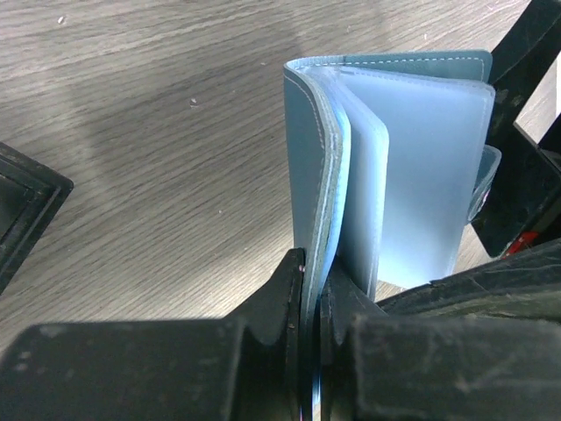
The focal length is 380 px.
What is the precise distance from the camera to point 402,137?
132 millimetres

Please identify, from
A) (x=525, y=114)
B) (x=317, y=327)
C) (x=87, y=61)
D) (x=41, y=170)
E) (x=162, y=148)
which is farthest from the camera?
(x=525, y=114)

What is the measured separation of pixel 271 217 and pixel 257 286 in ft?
0.126

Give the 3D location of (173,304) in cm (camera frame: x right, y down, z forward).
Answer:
(-4.9, 4.4, 18.1)

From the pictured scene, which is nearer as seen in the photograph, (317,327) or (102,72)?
(317,327)

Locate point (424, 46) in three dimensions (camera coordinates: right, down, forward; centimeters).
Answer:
(11.4, -13.0, 28.8)

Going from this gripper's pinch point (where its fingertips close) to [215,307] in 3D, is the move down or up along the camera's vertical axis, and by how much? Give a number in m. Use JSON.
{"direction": "down", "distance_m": 0.030}

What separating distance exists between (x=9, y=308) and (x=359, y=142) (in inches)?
5.26

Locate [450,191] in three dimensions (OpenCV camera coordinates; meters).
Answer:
(0.063, -0.007, 0.134)

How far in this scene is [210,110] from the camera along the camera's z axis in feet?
0.589

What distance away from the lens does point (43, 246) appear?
0.145 meters

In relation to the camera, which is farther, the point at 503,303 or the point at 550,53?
the point at 550,53

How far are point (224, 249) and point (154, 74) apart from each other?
86mm

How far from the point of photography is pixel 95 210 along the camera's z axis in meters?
0.154

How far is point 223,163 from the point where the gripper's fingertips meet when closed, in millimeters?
69

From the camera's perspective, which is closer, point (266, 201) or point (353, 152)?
point (353, 152)

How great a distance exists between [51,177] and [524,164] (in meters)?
0.178

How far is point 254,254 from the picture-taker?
0.679ft

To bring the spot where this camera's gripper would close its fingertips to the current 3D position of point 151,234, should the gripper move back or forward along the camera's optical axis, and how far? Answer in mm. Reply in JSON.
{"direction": "forward", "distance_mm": 21}

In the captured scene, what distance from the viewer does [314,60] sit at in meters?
0.137

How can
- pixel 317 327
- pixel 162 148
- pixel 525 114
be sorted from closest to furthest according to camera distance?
pixel 317 327 → pixel 162 148 → pixel 525 114

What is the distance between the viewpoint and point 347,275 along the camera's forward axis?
0.363 ft

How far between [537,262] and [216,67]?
0.152m

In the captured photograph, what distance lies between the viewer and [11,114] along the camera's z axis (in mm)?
134

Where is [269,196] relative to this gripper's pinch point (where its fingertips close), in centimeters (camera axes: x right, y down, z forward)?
(-1.7, -2.6, 6.0)

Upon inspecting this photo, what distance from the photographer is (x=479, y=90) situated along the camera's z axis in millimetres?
120

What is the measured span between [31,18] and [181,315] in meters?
0.129
